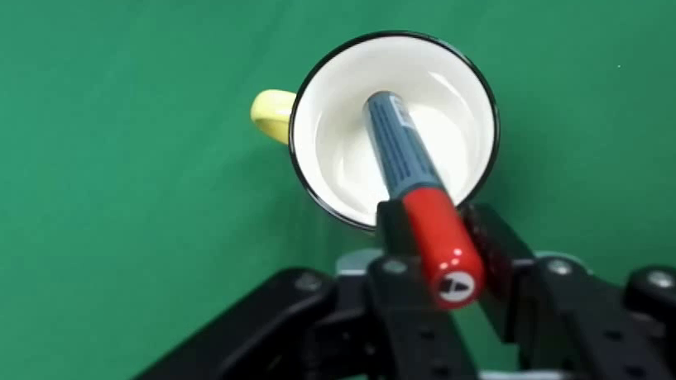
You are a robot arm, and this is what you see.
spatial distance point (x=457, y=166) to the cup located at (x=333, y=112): 6.0 cm
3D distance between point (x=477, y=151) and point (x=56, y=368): 28.3 cm
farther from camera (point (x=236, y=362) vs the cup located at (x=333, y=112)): the cup located at (x=333, y=112)
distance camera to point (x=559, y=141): 34.4 cm
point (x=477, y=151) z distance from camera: 26.0 cm
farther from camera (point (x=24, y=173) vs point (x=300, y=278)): point (x=24, y=173)
